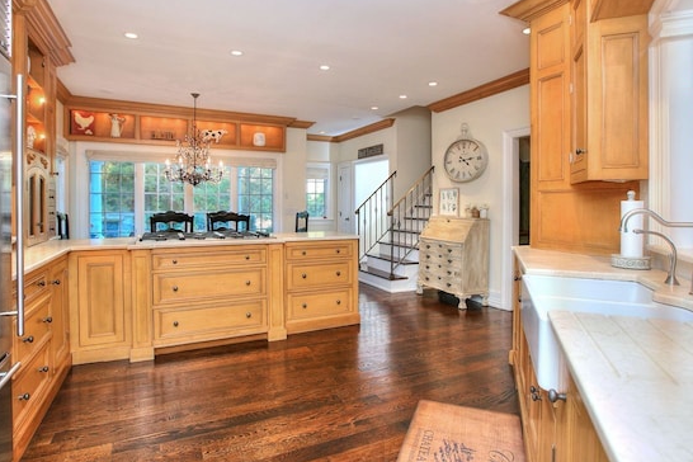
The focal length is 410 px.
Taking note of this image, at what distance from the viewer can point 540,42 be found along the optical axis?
9.73 ft

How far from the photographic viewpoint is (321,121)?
274 inches

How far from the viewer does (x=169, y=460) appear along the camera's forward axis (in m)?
1.92

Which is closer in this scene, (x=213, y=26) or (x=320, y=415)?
(x=320, y=415)

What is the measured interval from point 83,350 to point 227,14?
2.74m

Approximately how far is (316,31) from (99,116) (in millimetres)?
3992

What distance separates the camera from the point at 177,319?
10.8 feet

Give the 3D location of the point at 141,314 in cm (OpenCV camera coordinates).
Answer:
(-160, 65, 318)

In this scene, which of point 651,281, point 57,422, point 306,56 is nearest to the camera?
point 651,281

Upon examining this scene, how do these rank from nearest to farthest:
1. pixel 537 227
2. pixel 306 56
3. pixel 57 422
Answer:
pixel 57 422 < pixel 537 227 < pixel 306 56

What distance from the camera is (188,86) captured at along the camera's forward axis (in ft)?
16.3

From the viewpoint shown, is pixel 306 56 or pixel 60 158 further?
pixel 60 158

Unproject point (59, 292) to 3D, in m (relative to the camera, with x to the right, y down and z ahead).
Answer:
(-1.90, 0.41, 2.68)

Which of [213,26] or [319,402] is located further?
[213,26]

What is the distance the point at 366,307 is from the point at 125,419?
294 cm

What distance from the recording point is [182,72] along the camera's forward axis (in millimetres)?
4419

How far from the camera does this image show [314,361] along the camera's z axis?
3160 millimetres

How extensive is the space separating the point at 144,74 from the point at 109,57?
0.51m

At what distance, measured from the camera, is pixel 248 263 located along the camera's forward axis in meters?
3.53

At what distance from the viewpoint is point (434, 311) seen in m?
4.68

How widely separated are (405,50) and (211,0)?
1.74 meters

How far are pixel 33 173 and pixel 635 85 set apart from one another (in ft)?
13.2

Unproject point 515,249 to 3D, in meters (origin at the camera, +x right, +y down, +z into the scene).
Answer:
(1.19, 0.13, 2.93)
